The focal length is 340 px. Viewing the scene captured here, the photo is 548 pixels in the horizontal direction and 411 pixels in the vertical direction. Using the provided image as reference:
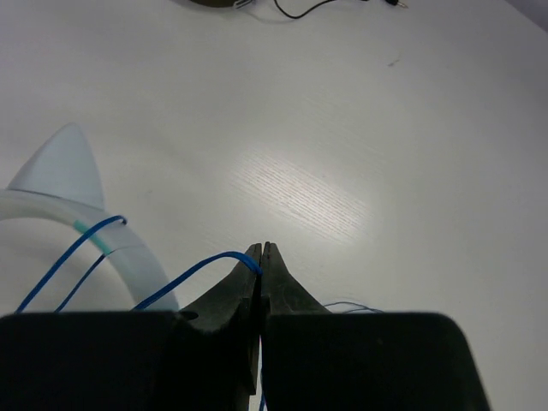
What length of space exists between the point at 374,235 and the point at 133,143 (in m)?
0.281

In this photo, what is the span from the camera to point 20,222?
1.012 ft

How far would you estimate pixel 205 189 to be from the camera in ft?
1.152

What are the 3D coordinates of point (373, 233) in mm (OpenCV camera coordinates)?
(114, 29, 393)

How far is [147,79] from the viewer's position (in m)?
0.346

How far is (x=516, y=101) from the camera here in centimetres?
46.2

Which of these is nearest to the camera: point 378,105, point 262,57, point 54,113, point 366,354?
point 366,354

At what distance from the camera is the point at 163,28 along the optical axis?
354 millimetres

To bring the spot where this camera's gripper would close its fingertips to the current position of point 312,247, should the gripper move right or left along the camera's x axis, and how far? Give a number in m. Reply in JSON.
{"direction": "right", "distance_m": 0.046}

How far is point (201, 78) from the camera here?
36.0 centimetres

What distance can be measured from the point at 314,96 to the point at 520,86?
1.009ft

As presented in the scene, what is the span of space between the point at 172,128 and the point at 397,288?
30.9cm

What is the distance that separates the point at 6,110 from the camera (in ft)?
1.026

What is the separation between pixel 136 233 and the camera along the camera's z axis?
1.089 ft

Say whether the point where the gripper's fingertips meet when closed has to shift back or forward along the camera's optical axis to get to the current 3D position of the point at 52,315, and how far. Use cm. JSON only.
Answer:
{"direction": "back", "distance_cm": 11.5}

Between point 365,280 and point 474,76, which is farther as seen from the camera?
point 474,76

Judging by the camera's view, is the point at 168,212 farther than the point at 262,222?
No

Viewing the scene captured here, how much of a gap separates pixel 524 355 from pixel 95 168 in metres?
0.528

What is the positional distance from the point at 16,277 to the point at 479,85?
0.575 metres

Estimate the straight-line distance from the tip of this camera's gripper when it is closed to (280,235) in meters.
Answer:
0.217

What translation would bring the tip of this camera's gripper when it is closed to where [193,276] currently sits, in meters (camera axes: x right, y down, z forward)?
(-0.078, 0.050, 0.192)

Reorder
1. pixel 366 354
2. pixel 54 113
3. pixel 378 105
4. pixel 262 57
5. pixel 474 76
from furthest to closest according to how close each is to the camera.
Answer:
pixel 474 76
pixel 378 105
pixel 262 57
pixel 54 113
pixel 366 354

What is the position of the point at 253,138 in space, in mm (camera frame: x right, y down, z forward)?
(-24, -76, 368)

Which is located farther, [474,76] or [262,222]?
[474,76]

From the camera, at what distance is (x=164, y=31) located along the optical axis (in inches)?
13.95

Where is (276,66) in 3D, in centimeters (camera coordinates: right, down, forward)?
(0.1, -16.0, 38.2)

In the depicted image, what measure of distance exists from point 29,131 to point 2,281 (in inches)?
5.51
